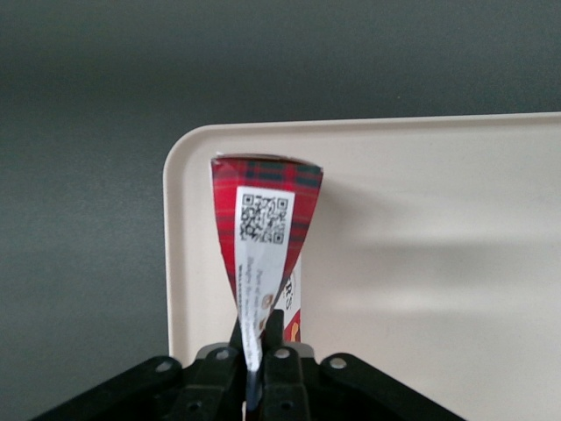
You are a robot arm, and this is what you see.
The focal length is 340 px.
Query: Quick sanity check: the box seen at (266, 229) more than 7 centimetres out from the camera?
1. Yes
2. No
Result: 1.
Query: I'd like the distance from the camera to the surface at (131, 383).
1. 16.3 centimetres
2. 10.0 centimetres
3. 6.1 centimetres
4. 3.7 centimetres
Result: 2.
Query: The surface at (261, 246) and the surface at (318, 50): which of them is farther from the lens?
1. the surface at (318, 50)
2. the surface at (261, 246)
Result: 1.
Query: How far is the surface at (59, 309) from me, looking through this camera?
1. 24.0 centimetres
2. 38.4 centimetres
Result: 1.
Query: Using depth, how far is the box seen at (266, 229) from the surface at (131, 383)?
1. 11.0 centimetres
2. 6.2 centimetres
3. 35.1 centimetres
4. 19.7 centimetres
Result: 2.
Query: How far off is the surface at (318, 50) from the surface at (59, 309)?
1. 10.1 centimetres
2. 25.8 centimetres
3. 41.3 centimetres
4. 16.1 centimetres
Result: 2.
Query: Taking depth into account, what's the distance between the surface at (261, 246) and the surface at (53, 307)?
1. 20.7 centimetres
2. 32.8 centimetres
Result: 1.
